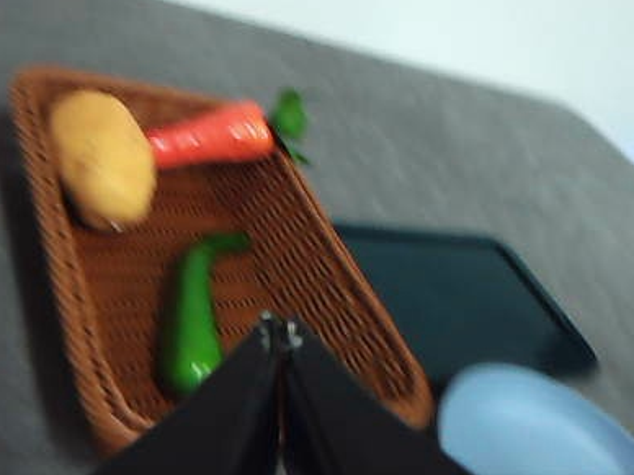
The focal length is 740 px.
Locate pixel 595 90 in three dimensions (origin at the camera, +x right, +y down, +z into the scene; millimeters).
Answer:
(443, -236, 1199)

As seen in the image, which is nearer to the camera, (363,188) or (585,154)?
(363,188)

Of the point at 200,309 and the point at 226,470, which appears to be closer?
the point at 226,470

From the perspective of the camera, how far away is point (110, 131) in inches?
16.77

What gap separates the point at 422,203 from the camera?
2.364 feet

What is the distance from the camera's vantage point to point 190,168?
21.47 inches

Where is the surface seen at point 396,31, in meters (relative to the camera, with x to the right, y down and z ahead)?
(0.103, -0.268, 0.957)

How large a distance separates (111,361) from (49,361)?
0.03 meters

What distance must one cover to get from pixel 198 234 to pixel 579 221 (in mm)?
539

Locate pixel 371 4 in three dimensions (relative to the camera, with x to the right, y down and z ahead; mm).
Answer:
(68, -290, 908)

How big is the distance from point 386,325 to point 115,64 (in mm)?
357

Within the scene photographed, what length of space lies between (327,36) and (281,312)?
0.54 metres

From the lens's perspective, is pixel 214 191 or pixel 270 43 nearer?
pixel 214 191

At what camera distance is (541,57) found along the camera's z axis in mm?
1096

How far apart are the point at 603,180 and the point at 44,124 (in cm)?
81.7

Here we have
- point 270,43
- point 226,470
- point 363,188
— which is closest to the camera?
point 226,470

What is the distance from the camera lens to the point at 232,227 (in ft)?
1.72

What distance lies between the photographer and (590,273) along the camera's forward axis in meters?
0.79

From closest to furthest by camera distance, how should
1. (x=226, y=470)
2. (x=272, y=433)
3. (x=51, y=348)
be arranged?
(x=226, y=470) → (x=272, y=433) → (x=51, y=348)

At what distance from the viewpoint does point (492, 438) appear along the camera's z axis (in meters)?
0.51

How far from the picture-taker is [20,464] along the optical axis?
336mm

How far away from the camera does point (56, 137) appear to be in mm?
419

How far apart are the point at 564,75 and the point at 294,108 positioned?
0.73 m
